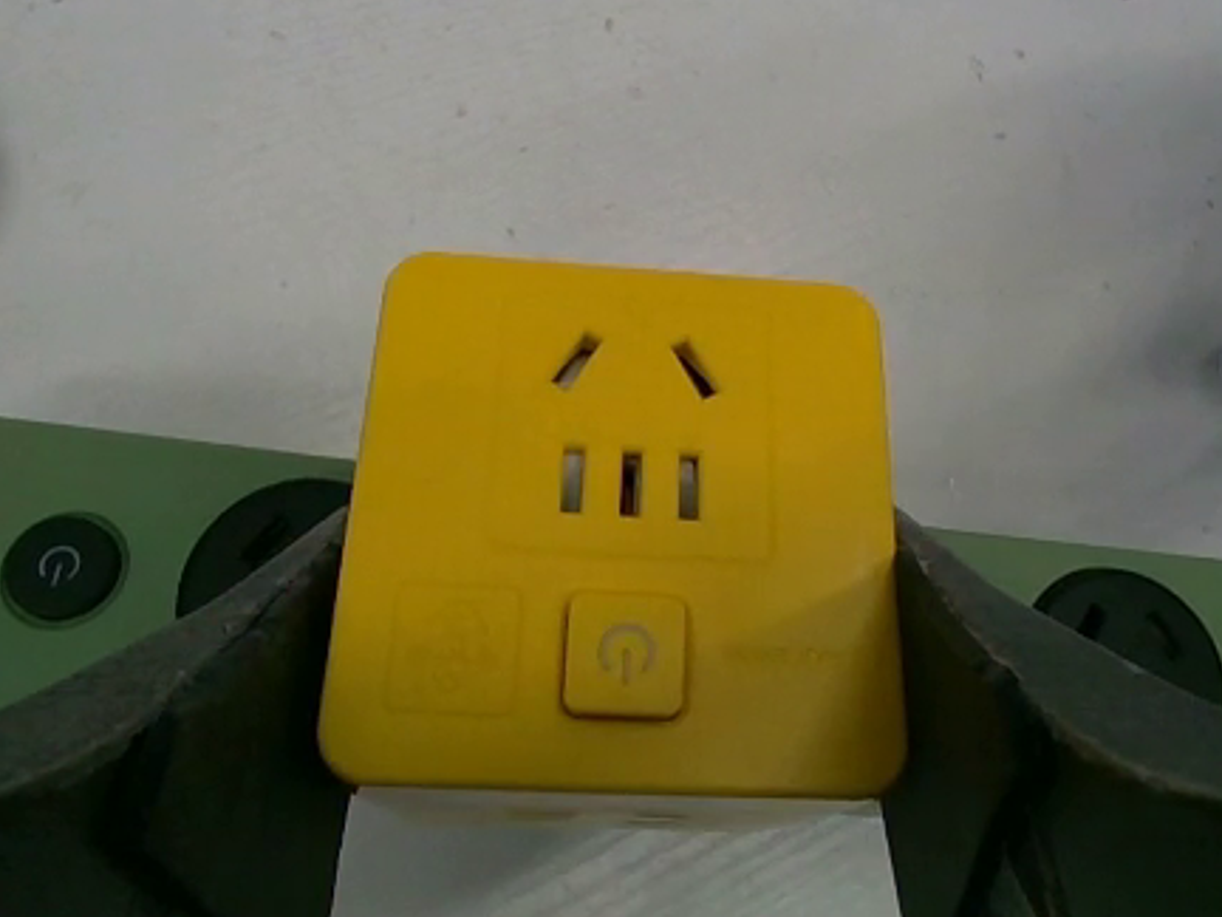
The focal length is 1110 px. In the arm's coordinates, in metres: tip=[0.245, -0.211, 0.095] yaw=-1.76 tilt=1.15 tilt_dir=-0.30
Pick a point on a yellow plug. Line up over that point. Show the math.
Yellow plug: pixel (618, 587)
Going straight down, the gripper lands at: (627, 522)
Offset right in the picture ≈ -0.008 m
Offset up in the picture ≈ -0.011 m
Picture right, in the arm's axes = (cos(yaw), sin(yaw)) = (cos(-1.76), sin(-1.76)) = (-0.188, -0.982)
Picture up, in the arm's axes = (-sin(yaw), cos(yaw)) = (0.982, -0.188)
Move = offset right × picture right + offset up × picture up = -0.008 × (-0.188, -0.982) + (-0.011) × (0.982, -0.188) = (-0.009, 0.010) m
Goal = tip + move = (0.245, -0.211) + (-0.009, 0.010) = (0.236, -0.201) m
Length of the move = √((-0.009)² + 0.010²) = 0.013 m
Lined up before the move (within 0.02 m)? 0.013 < 0.02, so yes
